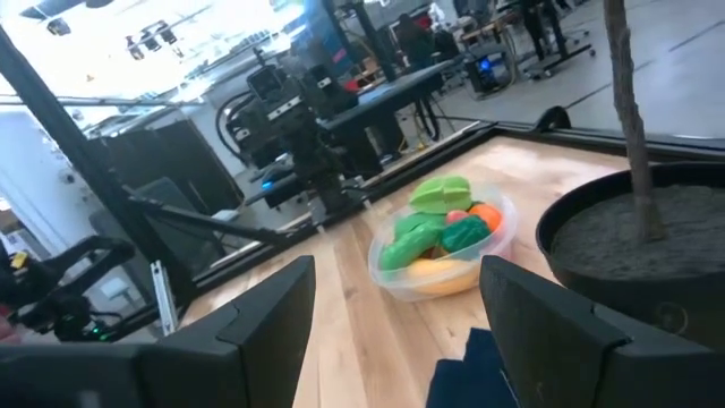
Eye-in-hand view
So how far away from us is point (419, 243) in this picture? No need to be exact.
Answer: Maybe 40 cm.
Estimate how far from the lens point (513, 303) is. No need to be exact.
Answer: The depth is 9 cm.
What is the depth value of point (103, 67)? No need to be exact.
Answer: I'd estimate 373 cm.
